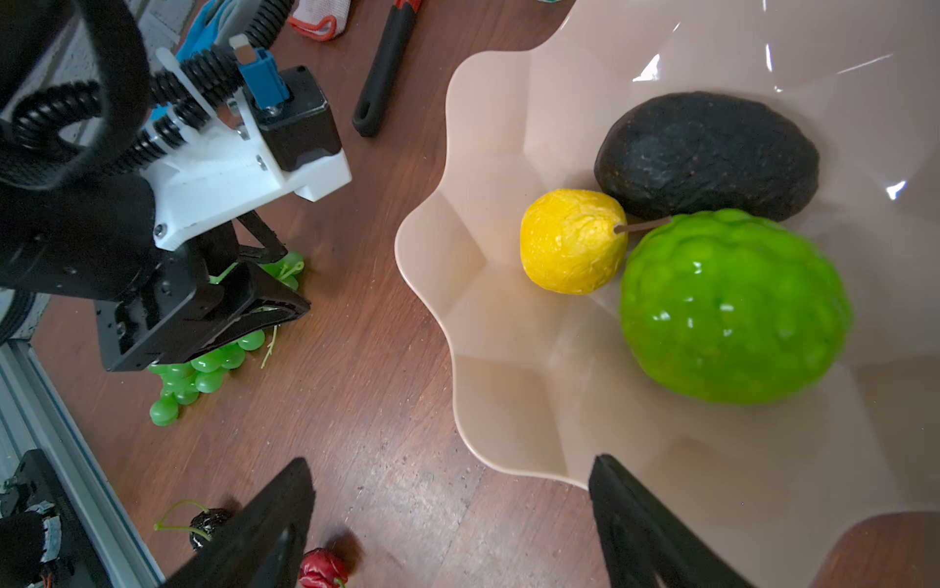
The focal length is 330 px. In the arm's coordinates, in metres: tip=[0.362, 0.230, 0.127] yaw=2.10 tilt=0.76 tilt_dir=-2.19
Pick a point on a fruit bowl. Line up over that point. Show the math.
Fruit bowl: at (775, 474)
Going straight down, the gripper lands at: (492, 436)
Offset right in the picture ≈ 0.106 m
Offset up in the picture ≈ -0.010 m
Picture right, in the arm's axes = (cos(yaw), sin(yaw)) = (cos(2.10), sin(2.10)) = (-0.505, 0.863)
Picture up, in the arm's axes = (-sin(yaw), cos(yaw)) = (-0.863, -0.505)
Move = offset right × picture right + offset up × picture up = 0.106 × (-0.505, 0.863) + (-0.010) × (-0.863, -0.505) = (-0.045, 0.097) m
New position = tip + move = (0.362, 0.230) + (-0.045, 0.097) = (0.317, 0.327) m
Length of the move = √((-0.045)² + 0.097²) = 0.107 m
Lined up already (within 0.02 m)? 0.107 ≥ 0.02, so no
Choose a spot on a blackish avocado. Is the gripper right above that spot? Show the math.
Blackish avocado: at (696, 152)
Going straight down, the gripper lands at: (492, 436)
Offset right in the picture ≈ 0.091 m
Offset up in the picture ≈ 0.111 m
Picture right, in the arm's axes = (cos(yaw), sin(yaw)) = (cos(2.10), sin(2.10)) = (-0.505, 0.863)
Picture up, in the arm's axes = (-sin(yaw), cos(yaw)) = (-0.863, -0.505)
Move = offset right × picture right + offset up × picture up = 0.091 × (-0.505, 0.863) + 0.111 × (-0.863, -0.505) = (-0.142, 0.022) m
New position = tip + move = (0.362, 0.230) + (-0.142, 0.022) = (0.220, 0.252) m
Length of the move = √((-0.142)² + 0.022²) = 0.144 m
Lined up (within 0.02 m)? 0.144 ≥ 0.02, so no
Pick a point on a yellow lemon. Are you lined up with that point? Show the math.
Yellow lemon: at (573, 243)
Going straight down, the gripper lands at: (492, 436)
Offset right in the picture ≈ 0.039 m
Offset up in the picture ≈ 0.080 m
Picture right, in the arm's axes = (cos(yaw), sin(yaw)) = (cos(2.10), sin(2.10)) = (-0.505, 0.863)
Picture up, in the arm's axes = (-sin(yaw), cos(yaw)) = (-0.863, -0.505)
Move = offset right × picture right + offset up × picture up = 0.039 × (-0.505, 0.863) + 0.080 × (-0.863, -0.505) = (-0.089, -0.007) m
New position = tip + move = (0.362, 0.230) + (-0.089, -0.007) = (0.273, 0.223) m
Length of the move = √((-0.089)² + (-0.007)²) = 0.089 m
Lined up (within 0.02 m)? 0.089 ≥ 0.02, so no
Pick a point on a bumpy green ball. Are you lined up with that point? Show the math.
Bumpy green ball: at (736, 309)
Going straight down, the gripper lands at: (492, 436)
Offset right in the picture ≈ 0.088 m
Offset up in the picture ≈ 0.046 m
Picture right, in the arm's axes = (cos(yaw), sin(yaw)) = (cos(2.10), sin(2.10)) = (-0.505, 0.863)
Picture up, in the arm's axes = (-sin(yaw), cos(yaw)) = (-0.863, -0.505)
Move = offset right × picture right + offset up × picture up = 0.088 × (-0.505, 0.863) + 0.046 × (-0.863, -0.505) = (-0.084, 0.053) m
New position = tip + move = (0.362, 0.230) + (-0.084, 0.053) = (0.278, 0.283) m
Length of the move = √((-0.084)² + 0.053²) = 0.099 m
Lined up (within 0.02 m)? 0.099 ≥ 0.02, so no
